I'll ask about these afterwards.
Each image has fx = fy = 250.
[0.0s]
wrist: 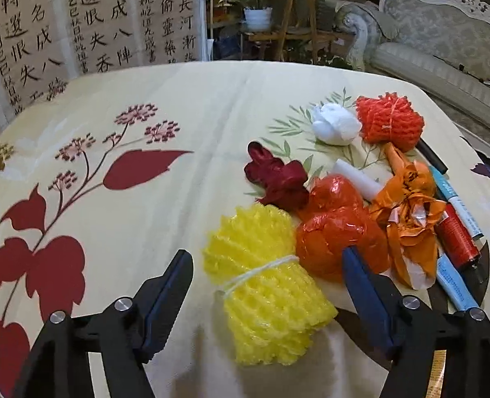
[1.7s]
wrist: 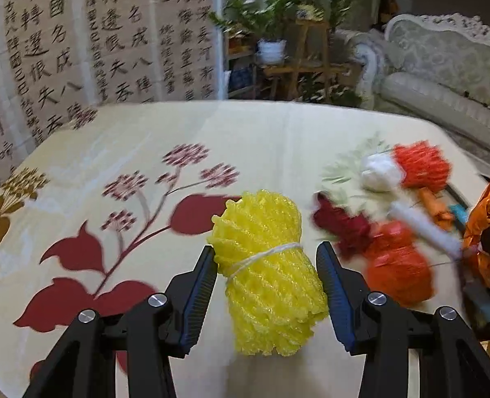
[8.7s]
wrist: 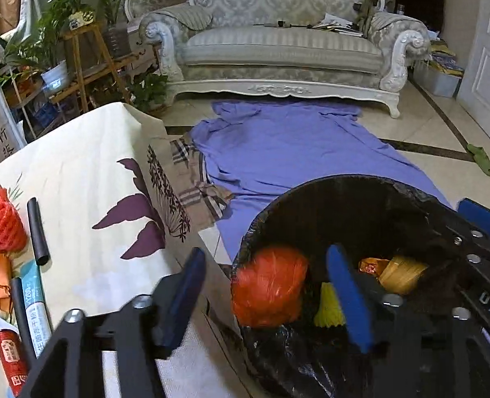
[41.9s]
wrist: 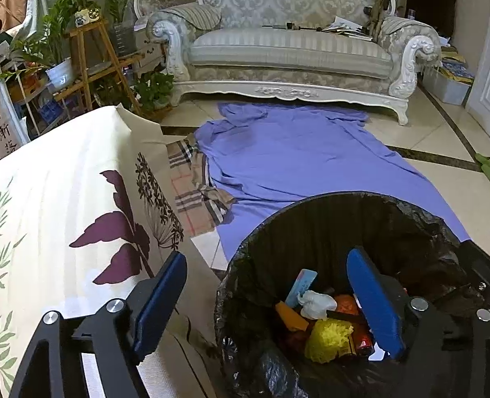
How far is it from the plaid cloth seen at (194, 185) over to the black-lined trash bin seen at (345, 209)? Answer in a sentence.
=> The estimated distance from the black-lined trash bin seen at (345, 209) to the plaid cloth seen at (194, 185) is 89.2 centimeters.
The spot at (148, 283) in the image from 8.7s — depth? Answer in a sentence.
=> The distance between the lens and the spot at (148, 283) in the image from 8.7s is 14.0 centimeters.
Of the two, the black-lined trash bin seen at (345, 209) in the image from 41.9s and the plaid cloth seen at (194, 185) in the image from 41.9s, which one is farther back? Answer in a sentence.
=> Checking the black-lined trash bin seen at (345, 209) in the image from 41.9s against the plaid cloth seen at (194, 185) in the image from 41.9s, the farther from the camera turns out to be the plaid cloth.
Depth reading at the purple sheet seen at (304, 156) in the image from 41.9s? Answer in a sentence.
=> The purple sheet seen at (304, 156) in the image from 41.9s sits 117.0 centimeters from the camera.
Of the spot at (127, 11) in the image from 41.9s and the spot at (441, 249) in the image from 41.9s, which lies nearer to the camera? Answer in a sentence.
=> Of the spot at (127, 11) in the image from 41.9s and the spot at (441, 249) in the image from 41.9s, nearest the camera position is the spot at (441, 249) in the image from 41.9s.
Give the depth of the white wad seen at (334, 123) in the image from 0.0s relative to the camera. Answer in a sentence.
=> Measured from the camera, the white wad seen at (334, 123) in the image from 0.0s is 20.4 centimeters away.
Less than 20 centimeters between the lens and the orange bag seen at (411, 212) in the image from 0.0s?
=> yes
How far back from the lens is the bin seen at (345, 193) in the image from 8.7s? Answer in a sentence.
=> The distance between the lens and the bin seen at (345, 193) in the image from 8.7s is 29.3 centimeters.
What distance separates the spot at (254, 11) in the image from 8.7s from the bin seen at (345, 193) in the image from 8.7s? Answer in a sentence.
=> The distance separating the spot at (254, 11) in the image from 8.7s and the bin seen at (345, 193) in the image from 8.7s is roughly 196.1 centimeters.
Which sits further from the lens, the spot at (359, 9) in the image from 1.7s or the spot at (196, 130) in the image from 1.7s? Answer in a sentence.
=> For the spot at (196, 130) in the image from 1.7s versus the spot at (359, 9) in the image from 1.7s, the deeper object is the spot at (359, 9) in the image from 1.7s.
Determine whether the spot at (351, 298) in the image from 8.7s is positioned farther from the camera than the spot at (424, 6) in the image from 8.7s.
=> no
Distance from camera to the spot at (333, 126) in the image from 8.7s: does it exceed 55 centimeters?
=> yes
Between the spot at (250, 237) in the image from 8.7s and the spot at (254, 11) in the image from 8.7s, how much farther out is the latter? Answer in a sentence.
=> The spot at (254, 11) in the image from 8.7s is farther from the camera than the spot at (250, 237) in the image from 8.7s by 134.1 centimeters.
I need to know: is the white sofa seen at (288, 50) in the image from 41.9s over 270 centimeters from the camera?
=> no
